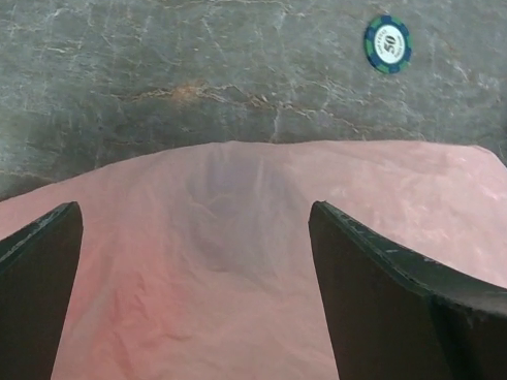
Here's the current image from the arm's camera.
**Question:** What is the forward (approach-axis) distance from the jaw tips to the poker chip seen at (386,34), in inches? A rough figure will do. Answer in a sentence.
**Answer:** The gripper's remaining advance to be level with the poker chip seen at (386,34) is 7 inches.

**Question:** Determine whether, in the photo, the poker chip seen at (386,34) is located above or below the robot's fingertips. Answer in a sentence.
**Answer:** In the photo, the poker chip seen at (386,34) is above the robot's fingertips.

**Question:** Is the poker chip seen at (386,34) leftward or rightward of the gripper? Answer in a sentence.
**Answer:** To grasp the poker chip seen at (386,34), the jaws have to slide right.

